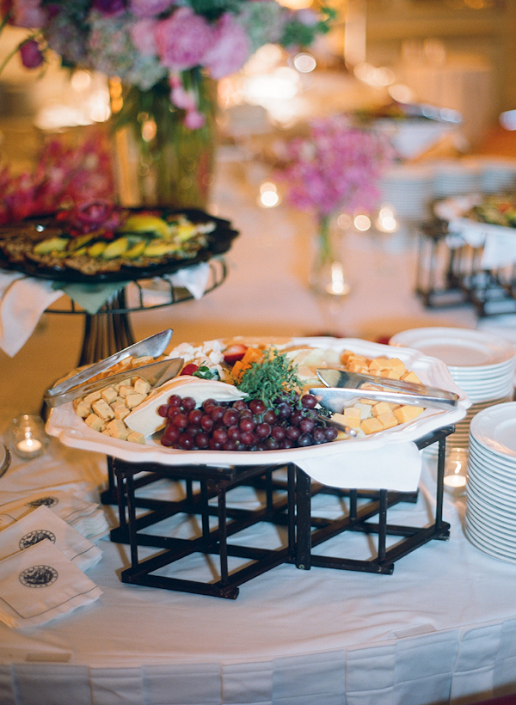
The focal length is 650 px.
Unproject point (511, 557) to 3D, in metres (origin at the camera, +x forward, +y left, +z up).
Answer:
(1.18, -0.46, -0.37)

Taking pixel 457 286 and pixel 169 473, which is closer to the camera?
pixel 169 473

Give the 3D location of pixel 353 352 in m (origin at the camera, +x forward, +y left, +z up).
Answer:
(1.36, -0.20, 0.00)

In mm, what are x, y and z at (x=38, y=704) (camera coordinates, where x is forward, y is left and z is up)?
(1040, 353, -565)

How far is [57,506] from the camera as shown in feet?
4.43

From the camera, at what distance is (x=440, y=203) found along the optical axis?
2857 millimetres

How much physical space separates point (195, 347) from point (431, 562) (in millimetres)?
631

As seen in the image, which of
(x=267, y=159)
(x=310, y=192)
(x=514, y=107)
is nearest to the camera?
(x=310, y=192)

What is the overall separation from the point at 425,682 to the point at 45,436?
1044 mm

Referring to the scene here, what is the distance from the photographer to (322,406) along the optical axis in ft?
3.78

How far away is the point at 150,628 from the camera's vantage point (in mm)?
1070

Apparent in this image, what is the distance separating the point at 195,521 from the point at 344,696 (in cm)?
46

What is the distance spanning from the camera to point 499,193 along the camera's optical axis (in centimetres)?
329

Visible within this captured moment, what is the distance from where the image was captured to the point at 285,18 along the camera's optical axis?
2.07m

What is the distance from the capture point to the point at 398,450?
107 cm

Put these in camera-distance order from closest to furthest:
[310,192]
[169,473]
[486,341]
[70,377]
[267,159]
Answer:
[169,473]
[70,377]
[486,341]
[310,192]
[267,159]

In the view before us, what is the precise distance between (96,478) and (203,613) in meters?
0.52

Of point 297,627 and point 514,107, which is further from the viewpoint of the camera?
point 514,107

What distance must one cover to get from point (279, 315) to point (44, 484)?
4.24 feet

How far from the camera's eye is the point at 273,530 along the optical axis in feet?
4.34

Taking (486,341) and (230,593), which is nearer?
(230,593)

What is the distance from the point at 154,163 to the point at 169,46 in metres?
0.64

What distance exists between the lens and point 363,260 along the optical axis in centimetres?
318
